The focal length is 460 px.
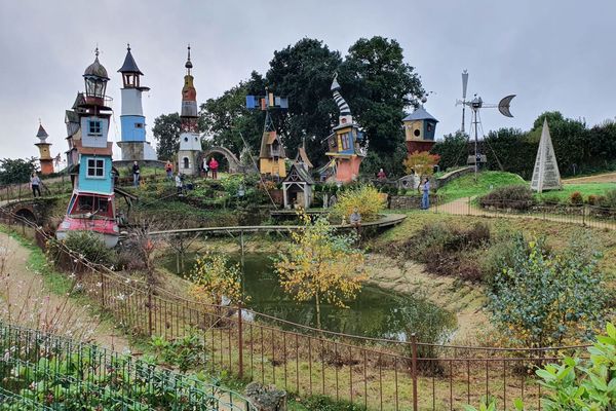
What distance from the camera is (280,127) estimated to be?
47531mm

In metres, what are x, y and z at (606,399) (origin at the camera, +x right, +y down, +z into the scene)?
(1.68, 1.09, 2.60)

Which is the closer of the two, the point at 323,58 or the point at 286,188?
the point at 286,188

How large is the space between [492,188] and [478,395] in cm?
2102

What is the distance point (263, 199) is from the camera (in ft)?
104

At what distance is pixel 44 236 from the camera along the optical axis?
1620 centimetres

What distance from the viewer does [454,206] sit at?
2495 centimetres

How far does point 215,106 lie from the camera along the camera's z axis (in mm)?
57656

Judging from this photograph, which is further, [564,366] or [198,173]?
[198,173]

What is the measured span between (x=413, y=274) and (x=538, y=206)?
6.78 metres

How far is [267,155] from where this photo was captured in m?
38.5

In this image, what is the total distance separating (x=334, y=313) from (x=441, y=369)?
7.13 metres

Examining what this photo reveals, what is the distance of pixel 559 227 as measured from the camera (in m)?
17.6

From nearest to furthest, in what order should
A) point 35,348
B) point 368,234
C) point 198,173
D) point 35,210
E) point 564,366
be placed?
point 564,366
point 35,348
point 368,234
point 35,210
point 198,173

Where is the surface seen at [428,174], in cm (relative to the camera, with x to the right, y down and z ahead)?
(804, -209, 3064)

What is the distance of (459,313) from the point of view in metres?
15.0

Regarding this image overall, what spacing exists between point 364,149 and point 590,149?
18871 mm

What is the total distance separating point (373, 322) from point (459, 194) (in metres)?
15.5

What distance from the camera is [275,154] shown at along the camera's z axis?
3819cm

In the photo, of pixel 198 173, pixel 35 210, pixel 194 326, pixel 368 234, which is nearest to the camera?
pixel 194 326

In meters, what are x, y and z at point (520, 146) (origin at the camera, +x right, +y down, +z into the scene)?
(16.57, -4.61, 35.91)

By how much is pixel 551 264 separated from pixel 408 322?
3165 mm

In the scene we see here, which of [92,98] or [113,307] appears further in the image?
[92,98]
